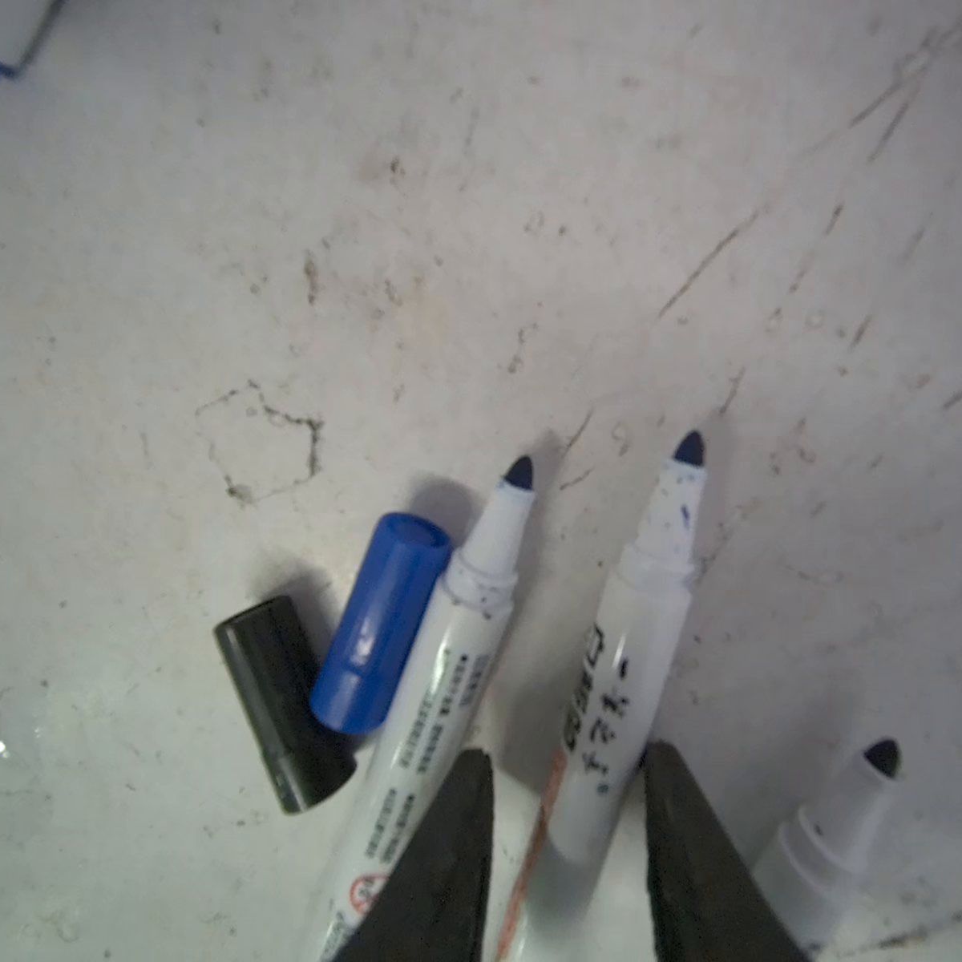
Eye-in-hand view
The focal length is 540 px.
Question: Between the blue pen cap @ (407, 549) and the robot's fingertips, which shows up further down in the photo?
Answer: the robot's fingertips

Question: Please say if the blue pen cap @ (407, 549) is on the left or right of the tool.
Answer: left

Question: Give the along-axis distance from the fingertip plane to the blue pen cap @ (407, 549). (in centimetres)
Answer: 1.2 cm

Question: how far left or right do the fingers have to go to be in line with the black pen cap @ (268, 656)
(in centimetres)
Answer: left: 5.3 cm

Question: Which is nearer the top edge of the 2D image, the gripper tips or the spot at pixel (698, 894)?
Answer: the gripper tips

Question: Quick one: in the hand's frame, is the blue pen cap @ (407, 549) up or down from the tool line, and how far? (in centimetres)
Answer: up: 3.7 cm

